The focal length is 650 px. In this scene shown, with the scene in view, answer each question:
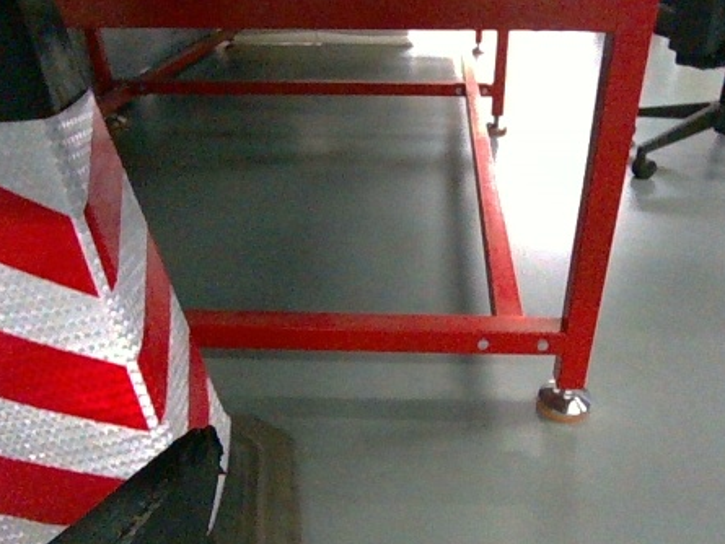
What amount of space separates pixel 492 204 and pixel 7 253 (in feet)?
2.817

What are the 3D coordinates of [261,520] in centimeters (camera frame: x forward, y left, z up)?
(74.5, 11.5, -28.5)

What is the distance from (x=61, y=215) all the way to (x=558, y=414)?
0.676 meters

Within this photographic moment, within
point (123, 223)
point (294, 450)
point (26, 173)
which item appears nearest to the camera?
point (26, 173)

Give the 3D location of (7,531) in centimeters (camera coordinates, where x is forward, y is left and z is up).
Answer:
(60.1, 31.7, -23.4)

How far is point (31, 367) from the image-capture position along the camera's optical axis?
546 mm

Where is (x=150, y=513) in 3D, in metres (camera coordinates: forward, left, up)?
(0.078, 0.025, -0.029)

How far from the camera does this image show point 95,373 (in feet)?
1.815

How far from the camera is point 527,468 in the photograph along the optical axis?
828 mm

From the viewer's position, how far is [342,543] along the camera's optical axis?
0.743 metres

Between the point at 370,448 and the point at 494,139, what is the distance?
1294 mm

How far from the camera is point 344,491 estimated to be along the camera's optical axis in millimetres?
810

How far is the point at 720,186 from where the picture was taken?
1.591 m

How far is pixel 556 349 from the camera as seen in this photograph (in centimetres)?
85.0

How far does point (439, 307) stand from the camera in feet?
3.789

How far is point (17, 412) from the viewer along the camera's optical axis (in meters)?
0.560

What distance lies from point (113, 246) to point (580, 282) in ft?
1.762

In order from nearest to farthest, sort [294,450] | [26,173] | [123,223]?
[26,173], [123,223], [294,450]

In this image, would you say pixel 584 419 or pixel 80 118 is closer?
pixel 80 118

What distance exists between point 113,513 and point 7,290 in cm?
50.4

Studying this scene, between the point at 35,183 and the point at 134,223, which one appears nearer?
the point at 35,183

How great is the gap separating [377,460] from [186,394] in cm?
30.6

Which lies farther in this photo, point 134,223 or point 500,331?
point 500,331
